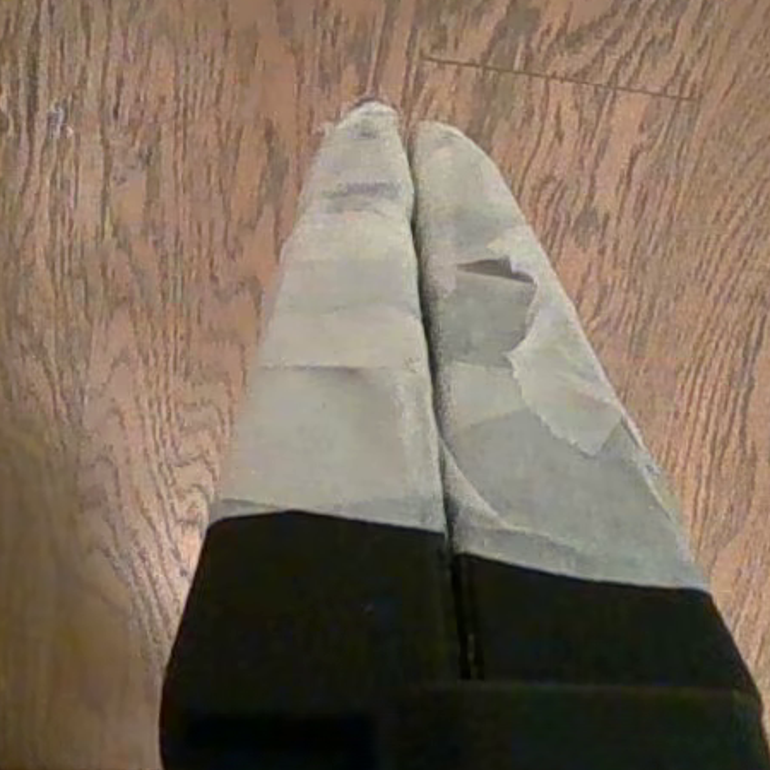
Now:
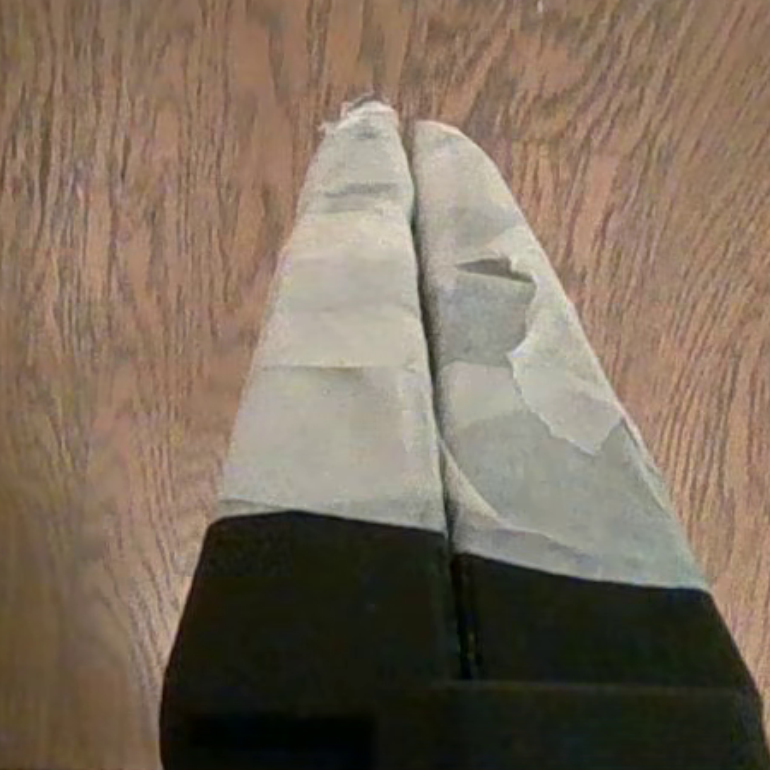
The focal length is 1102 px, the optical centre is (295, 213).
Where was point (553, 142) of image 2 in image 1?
[578, 79]
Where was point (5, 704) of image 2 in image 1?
[4, 651]
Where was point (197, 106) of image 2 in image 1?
[195, 39]
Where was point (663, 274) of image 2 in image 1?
[691, 219]
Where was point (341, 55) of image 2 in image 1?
out of view
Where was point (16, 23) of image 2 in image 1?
out of view
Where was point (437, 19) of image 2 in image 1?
out of view
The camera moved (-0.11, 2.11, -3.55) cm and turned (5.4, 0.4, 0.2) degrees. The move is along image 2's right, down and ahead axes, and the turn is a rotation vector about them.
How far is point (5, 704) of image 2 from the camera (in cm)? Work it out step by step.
Match in image 1: (4, 651)
Lens distortion: small
Corrected for the turn = (4, 651) rotated by (-5.4, -0.4, -0.2) degrees = (-15, 778)
Disparity in y = 778 - 704 = 74 px
Pixels from centre = 778 - 213 = 565 px
Depth = (focal length · move down - pixels from centre · move ahead) / disparity = (1102 · 2.11 - 565 · (-3.55)) / 74 = (2325.22 - (-2005.75)) / 74 = 4330.97 / 74 = 58.5 cm
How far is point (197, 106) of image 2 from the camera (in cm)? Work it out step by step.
Match in image 1: (195, 39)
Lens distortion: small
Corrected for the turn = (195, 39) rotated by (-5.4, -0.4, -0.2) degrees = (188, 144)
Disparity in y = 144 - 106 = 38 px
Pixels from centre = 144 - 213 = -69 px
Depth = (focal length · move down - pixels from centre · move ahead) / disparity = (1102 · 2.11 - (-69) · (-3.55)) / 38 = (2325.22 - 244.95) / 38 = 2080.27 / 38 = 54.7 cm
